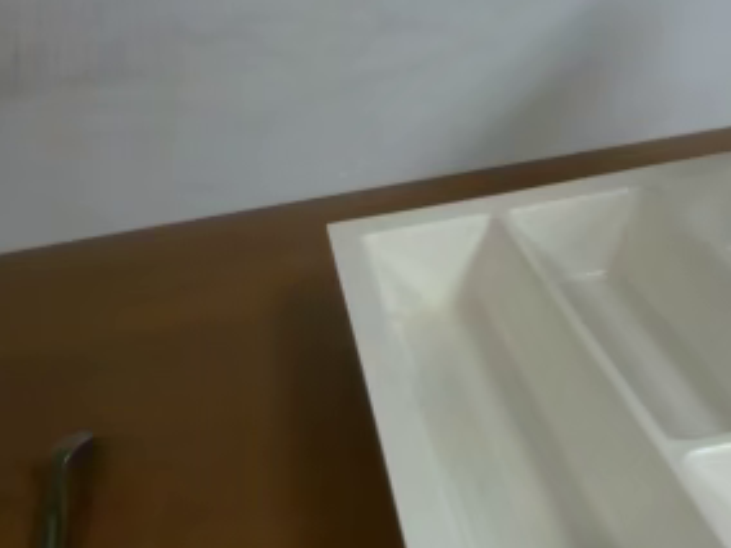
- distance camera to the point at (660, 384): 383 mm
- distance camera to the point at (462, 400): 391 mm
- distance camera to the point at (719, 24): 605 mm
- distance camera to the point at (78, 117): 562 mm
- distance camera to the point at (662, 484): 278 mm
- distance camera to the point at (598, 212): 458 mm
